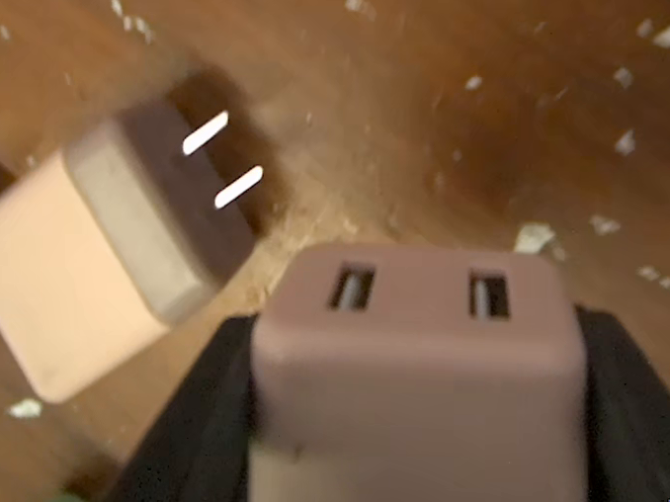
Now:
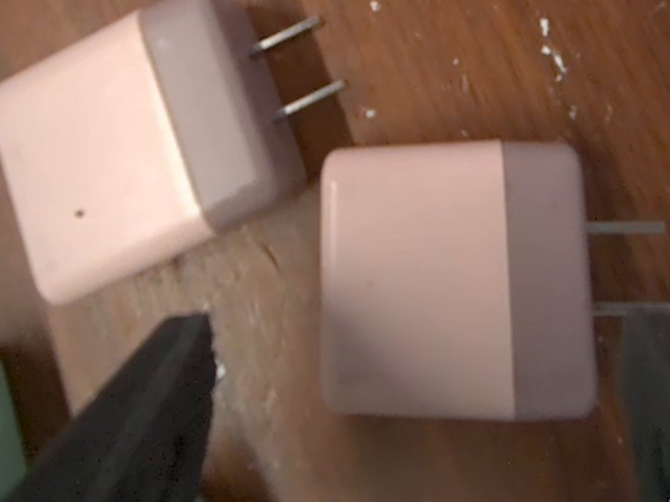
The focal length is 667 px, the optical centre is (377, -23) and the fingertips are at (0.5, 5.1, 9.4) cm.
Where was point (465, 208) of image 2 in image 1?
[60, 212]
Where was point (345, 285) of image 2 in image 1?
[10, 322]
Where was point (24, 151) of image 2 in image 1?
out of view
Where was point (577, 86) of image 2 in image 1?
[164, 35]
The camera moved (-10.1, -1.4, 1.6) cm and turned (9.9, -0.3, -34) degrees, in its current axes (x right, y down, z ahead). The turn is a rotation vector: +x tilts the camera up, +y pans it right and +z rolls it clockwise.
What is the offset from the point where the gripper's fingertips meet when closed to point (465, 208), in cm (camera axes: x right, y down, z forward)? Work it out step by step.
Same point in image 1: (60, 212)
Lens distortion: small
With the camera's turn undone = (60, 212) rotated by (-9.9, 0.3, 34) degrees = (-67, 107)
Shift in x = -67 - 465 = -532 px
Pixels from centre = -67 - 377 = -444 px
Depth = (focal length * move right - pixels from centre * move ahead) / shift = (667 * (-10.1) - (-444) * 1.6) / (-532) = (-6736.7 - (-710.4)) / (-532) = -6026.3 / (-532) = 11.3 cm
Right of the camera ~ 1.5 cm
Down from the camera ~ 3.7 cm
From the fingertips = (right, down, depth) - fingertips = (1.5, 3.7, 11.3) - (0.5, 5.1, 9.4) = (1.0, -1.4, 1.9) cm
Between the fingers? no
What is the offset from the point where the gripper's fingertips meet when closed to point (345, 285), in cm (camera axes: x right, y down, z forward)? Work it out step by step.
Same point in image 1: (10, 322)
Lens distortion: small
With the camera's turn undone = (10, 322) rotated by (-9.9, 0.3, 34) degrees = (-187, 177)
Shift in x = -187 - 345 = -532 px
Pixels from centre = -187 - 377 = -564 px
Depth = (focal length * move right - pixels from centre * move ahead) / shift = (667 * (-10.1) - (-564) * 1.6) / (-532) = (-6736.7 - (-902.4)) / (-532) = -5834.3 / (-532) = 11.0 cm
Right of the camera ~ -0.5 cm
Down from the camera ~ 4.7 cm
From the fingertips = (right, down, depth) - fingertips = (-0.5, 4.7, 11.0) - (0.5, 5.1, 9.4) = (-1.0, -0.4, 1.6) cm
Between the fingers? no
